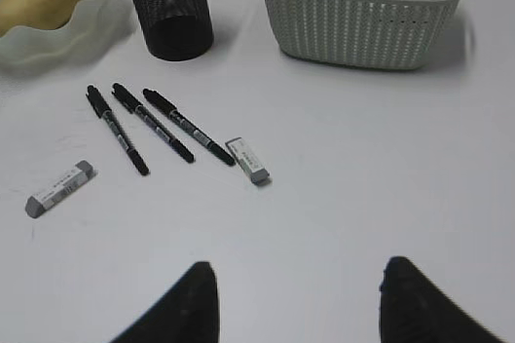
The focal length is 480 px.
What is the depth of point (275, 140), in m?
0.45
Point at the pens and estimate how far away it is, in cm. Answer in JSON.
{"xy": [154, 128], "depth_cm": 44.5}
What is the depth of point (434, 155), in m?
0.43
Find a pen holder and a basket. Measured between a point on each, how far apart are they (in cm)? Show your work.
Pen holder: pixel (170, 16), depth ≈ 47.6 cm
Basket: pixel (358, 22), depth ≈ 45.5 cm
Gap in the image plane ≈ 18.4 cm
Depth gap = 47.6 − 45.5 = 2.1 cm
Total distance = √(gap in the image plane² + depth gap²) = √(18.4² + 2.1²) = 18.5 cm
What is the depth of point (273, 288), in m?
0.35
